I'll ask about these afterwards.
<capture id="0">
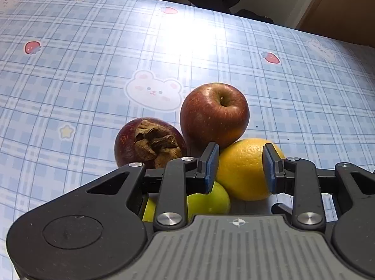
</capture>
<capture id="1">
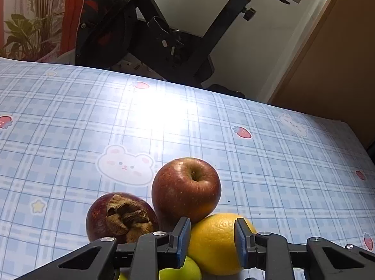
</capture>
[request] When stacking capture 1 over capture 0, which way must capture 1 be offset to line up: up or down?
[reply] Up.
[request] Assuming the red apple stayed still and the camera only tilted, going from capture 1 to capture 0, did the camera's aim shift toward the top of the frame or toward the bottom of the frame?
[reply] Toward the bottom of the frame.
